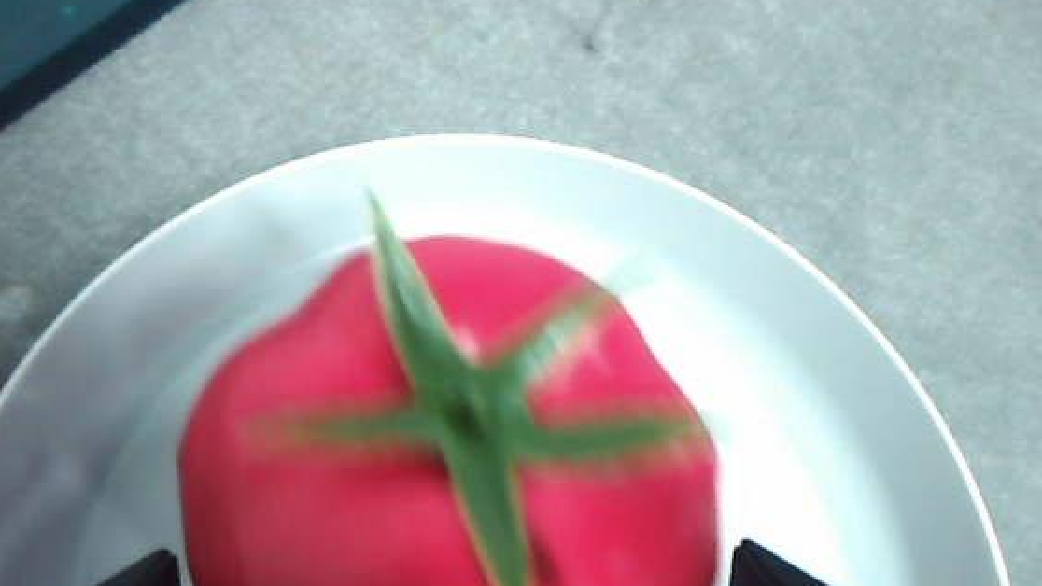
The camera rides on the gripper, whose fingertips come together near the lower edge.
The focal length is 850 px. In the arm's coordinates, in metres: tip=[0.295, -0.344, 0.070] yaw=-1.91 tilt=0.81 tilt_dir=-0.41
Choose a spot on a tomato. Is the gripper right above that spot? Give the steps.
Tomato: at (454, 514)
Where the gripper would land: (465, 568)
Offset right in the image ≈ -0.003 m
Offset up in the image ≈ 0.001 m
Image right, in the arm's axes = (cos(yaw), sin(yaw)) = (cos(-1.91), sin(-1.91)) = (-0.333, -0.943)
Image up, in the arm's axes = (-sin(yaw), cos(yaw)) = (0.943, -0.333)
Move = offset right · image right + offset up · image up = -0.003 · (-0.333, -0.943) + 0.001 · (0.943, -0.333) = (0.002, 0.002) m
New position = tip + move = (0.295, -0.344) + (0.002, 0.002) = (0.297, -0.342) m
Length of the move = √(0.002² + 0.002²) = 0.003 m
Lined up (within 0.02 m)? 0.003 < 0.02, so yes
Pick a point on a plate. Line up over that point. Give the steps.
Plate: at (818, 346)
Where the gripper would land: (465, 568)
Offset right in the image ≈ 0.077 m
Offset up in the image ≈ 0.054 m
Image right, in the arm's axes = (cos(yaw), sin(yaw)) = (cos(-1.91), sin(-1.91)) = (-0.333, -0.943)
Image up, in the arm's axes = (-sin(yaw), cos(yaw)) = (0.943, -0.333)
Move = offset right · image right + offset up · image up = 0.077 · (-0.333, -0.943) + 0.054 · (0.943, -0.333) = (0.025, -0.091) m
New position = tip + move = (0.295, -0.344) + (0.025, -0.091) = (0.320, -0.435) m
Length of the move = √(0.025² + (-0.091)²) = 0.094 m
Lined up before the move (within 0.02 m)? 0.094 ≥ 0.02, so no
